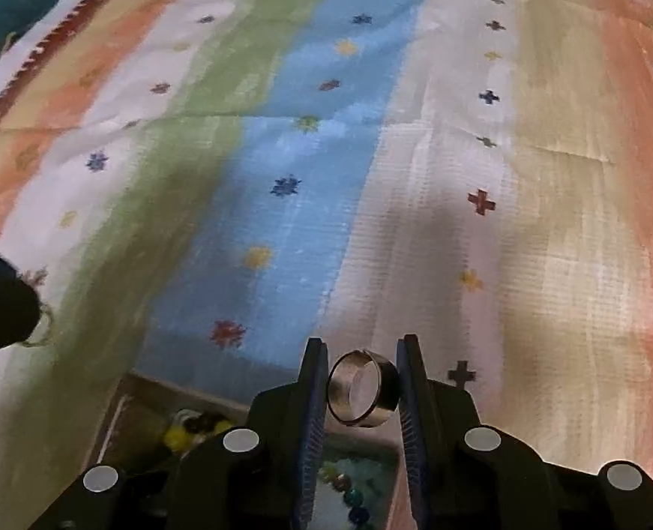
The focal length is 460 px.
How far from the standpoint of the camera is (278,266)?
296 millimetres

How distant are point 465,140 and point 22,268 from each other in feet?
1.228

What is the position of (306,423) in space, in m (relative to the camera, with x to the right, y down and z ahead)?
(-0.004, 0.031, 0.086)

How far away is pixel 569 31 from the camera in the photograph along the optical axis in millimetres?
365

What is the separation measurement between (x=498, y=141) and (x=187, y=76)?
1.008 ft

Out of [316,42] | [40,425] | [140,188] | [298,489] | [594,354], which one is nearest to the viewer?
[298,489]

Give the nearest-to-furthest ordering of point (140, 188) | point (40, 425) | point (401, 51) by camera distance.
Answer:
point (40, 425), point (140, 188), point (401, 51)

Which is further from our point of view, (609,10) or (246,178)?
(609,10)

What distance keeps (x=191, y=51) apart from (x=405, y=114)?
26.3 centimetres

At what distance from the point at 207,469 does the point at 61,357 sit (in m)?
0.270

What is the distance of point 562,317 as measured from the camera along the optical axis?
24.0cm

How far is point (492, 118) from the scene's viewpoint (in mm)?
322

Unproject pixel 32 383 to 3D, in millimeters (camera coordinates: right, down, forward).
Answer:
(-211, 85, 274)

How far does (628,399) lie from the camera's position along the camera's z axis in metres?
0.207

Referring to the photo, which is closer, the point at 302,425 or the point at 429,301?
the point at 302,425

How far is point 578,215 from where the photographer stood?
26.6cm

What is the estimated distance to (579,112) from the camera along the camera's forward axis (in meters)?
0.311

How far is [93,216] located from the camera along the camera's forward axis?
0.347 metres

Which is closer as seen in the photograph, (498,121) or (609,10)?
(498,121)

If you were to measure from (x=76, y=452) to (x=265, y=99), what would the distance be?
0.315 metres

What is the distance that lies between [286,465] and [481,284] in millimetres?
207

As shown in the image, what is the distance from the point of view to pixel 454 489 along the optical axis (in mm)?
70

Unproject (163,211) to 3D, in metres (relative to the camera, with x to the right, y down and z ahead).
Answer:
(-0.126, -0.040, 0.338)
